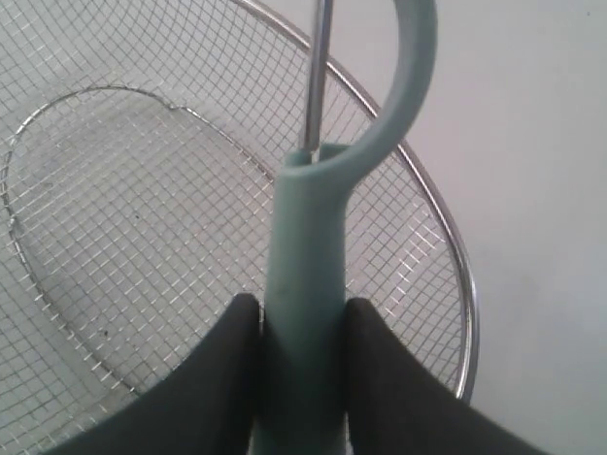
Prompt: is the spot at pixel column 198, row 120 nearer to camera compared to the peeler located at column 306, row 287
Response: No.

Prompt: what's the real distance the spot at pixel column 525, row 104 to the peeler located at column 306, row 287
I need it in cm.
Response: 26 cm.

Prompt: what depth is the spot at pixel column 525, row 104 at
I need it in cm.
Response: 31 cm.

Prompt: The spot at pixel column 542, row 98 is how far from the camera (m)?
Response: 0.31 m.

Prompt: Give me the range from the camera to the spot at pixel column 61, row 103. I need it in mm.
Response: 284 mm.

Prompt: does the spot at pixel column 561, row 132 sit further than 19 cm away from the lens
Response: Yes.

